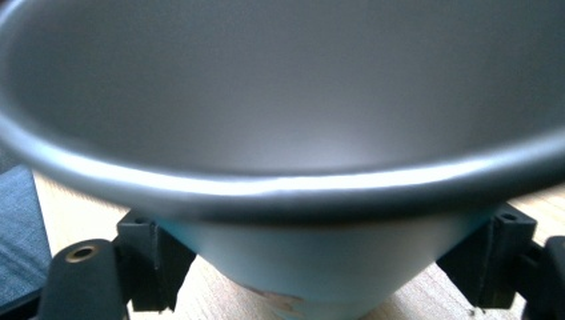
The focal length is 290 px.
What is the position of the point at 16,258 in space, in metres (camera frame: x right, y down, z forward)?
(-0.229, 0.085, 0.248)

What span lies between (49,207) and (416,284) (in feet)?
0.651

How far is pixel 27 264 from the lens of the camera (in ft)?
0.804

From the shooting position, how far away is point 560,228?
0.125 metres

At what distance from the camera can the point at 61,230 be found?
157 mm

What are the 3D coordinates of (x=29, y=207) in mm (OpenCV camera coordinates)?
(-247, 47, 282)

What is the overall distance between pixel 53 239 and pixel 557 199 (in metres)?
0.252

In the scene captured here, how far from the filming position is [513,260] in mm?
66

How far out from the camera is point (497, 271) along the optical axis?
0.218 ft

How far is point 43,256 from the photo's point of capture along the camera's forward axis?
251 mm

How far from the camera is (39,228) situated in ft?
0.876

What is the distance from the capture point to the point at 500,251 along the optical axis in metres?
0.065
